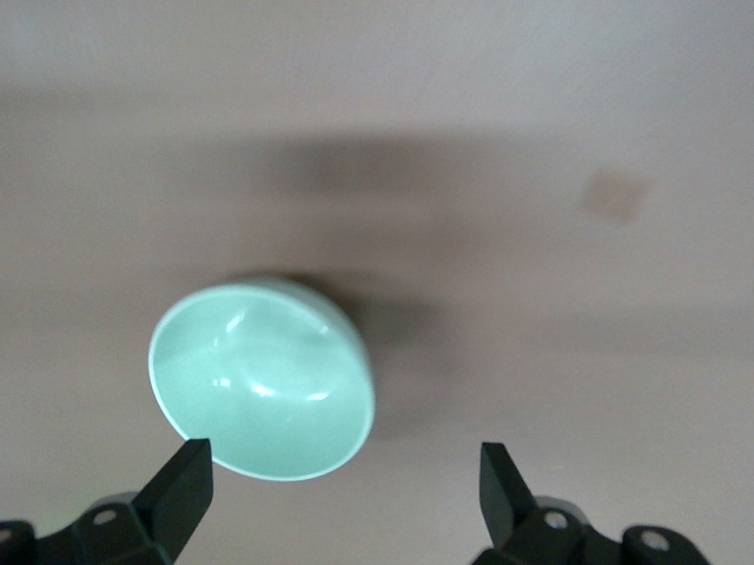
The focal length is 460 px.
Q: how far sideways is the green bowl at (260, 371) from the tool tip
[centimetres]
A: Approximately 6.6 cm left.
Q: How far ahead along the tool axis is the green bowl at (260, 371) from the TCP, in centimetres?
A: 13.5 cm or so.
